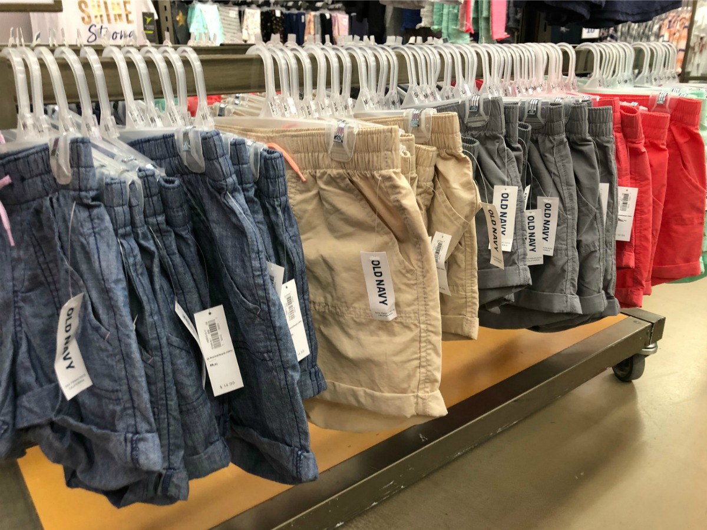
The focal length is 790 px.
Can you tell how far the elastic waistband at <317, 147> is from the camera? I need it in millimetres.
roughly 826 millimetres
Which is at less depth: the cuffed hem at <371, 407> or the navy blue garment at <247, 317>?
the navy blue garment
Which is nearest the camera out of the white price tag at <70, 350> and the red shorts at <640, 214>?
the white price tag
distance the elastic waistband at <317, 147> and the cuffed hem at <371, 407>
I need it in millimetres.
roughly 287 millimetres
